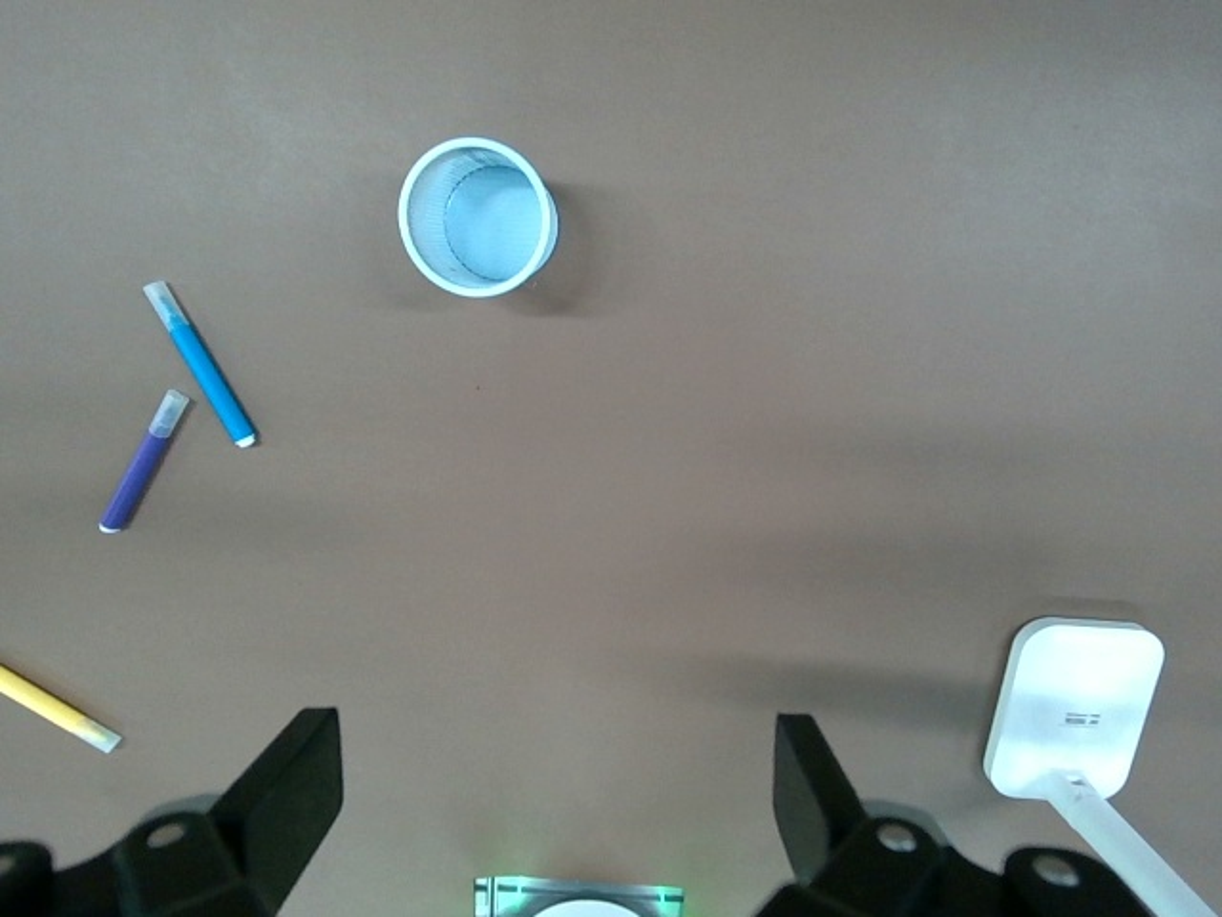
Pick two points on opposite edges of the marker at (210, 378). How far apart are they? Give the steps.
Real size ≈ 13.3 cm
Edges: (153, 283), (249, 444)
Apparent size = √((249 − 153)² + (444 − 283)²) = 187 px
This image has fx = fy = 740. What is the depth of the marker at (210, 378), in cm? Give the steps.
Distance from the camera = focal length × real size / apparent size = 740 × 13.3 / 187 = 52.6 cm
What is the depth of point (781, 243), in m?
0.53
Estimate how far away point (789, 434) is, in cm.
56.7
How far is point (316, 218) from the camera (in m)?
0.53
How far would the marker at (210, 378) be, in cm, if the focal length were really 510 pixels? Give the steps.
Distance from the camera = focal length × real size / apparent size = 510 × 13.3 / 187 = 36.3 cm
